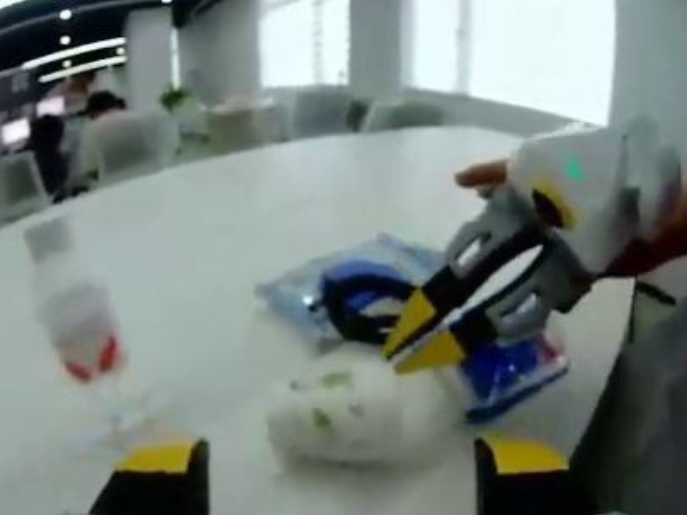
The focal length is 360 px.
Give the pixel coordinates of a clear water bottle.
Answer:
[79, 325]

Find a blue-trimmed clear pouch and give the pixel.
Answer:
(342, 291)

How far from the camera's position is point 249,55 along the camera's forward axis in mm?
4215

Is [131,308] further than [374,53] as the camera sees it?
No

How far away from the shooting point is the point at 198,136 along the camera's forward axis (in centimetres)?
361.7

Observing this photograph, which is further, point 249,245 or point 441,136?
point 441,136

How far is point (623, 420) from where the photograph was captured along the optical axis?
0.736 feet

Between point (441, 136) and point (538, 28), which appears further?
point (538, 28)

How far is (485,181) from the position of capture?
22.6 cm

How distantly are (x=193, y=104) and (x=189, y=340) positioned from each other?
3.321m

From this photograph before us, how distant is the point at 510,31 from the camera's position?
77.39 inches

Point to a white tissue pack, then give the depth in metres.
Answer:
[351,410], 0.198 metres

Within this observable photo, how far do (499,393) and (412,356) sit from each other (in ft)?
0.376

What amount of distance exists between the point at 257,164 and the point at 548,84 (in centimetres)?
207.5

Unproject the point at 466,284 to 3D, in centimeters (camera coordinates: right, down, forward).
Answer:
(7.5, 1.6, 21.1)

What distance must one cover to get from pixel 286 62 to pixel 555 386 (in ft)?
14.207

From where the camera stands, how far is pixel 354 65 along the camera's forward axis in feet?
10.164

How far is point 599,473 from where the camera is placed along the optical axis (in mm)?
187

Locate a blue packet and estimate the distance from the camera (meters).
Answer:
[512,373], 0.279 meters

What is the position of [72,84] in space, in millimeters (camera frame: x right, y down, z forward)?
(-4332, -2954, 4104)

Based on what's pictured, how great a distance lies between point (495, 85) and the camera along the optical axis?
2230mm
